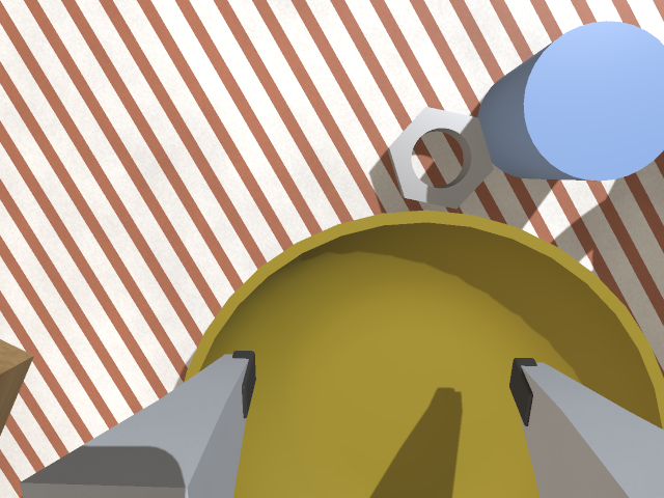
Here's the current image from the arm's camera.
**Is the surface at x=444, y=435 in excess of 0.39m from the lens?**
No

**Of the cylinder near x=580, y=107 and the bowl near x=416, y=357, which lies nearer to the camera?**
That's the cylinder.

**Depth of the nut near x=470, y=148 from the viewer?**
0.170m or so.

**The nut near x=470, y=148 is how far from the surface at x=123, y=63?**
Close to 0.106m.

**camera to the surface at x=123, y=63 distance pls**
The surface at x=123, y=63 sits about 0.185m away.

